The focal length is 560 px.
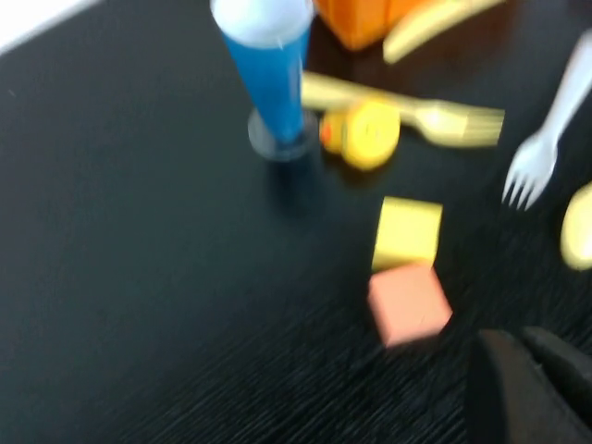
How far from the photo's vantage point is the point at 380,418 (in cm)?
32.2

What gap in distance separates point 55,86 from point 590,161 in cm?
38.9

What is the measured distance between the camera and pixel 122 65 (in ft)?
1.42

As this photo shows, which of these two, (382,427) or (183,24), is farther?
(183,24)

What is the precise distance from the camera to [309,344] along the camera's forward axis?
0.34m

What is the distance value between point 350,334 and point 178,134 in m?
0.19

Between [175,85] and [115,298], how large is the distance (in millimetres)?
166

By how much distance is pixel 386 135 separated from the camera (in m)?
0.36

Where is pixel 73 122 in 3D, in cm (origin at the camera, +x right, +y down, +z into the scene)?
(-16.2, -7.9, 41.7)

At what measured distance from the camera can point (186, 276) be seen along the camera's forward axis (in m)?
0.36

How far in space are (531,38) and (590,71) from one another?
5.1cm

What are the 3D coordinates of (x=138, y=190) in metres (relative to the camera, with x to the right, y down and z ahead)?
(-0.108, -0.028, 0.391)

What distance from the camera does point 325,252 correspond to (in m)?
0.36

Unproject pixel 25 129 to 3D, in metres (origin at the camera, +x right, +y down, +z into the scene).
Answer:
(-0.199, -0.075, 0.419)

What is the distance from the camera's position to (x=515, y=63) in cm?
40.7

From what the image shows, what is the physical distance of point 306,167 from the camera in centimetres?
38.5

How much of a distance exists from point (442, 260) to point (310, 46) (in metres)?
0.20

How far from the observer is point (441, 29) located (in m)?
0.43

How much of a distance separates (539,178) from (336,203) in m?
0.13
